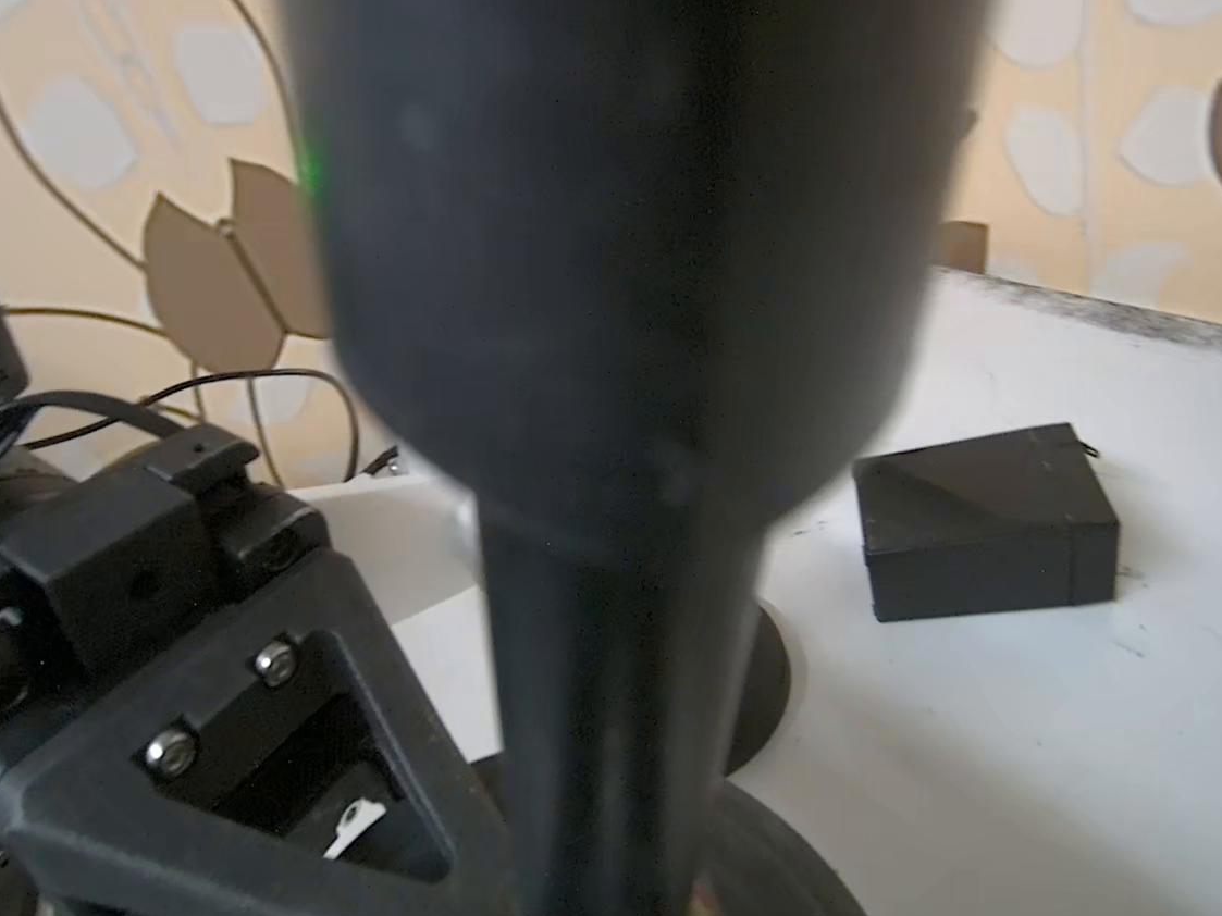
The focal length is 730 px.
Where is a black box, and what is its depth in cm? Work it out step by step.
Pixel: (991, 522)
Edge pixels: (977, 439), (1002, 610)
Apparent span = √((1002 - 977)² + (610 - 439)²) = 173 px
Real span ≈ 7.8 cm
Distance from the camera = focal length × real span / apparent span = 730 × 7.8 / 173 = 32.9 cm
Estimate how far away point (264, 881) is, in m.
0.112
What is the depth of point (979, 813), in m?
0.280
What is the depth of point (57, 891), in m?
0.122
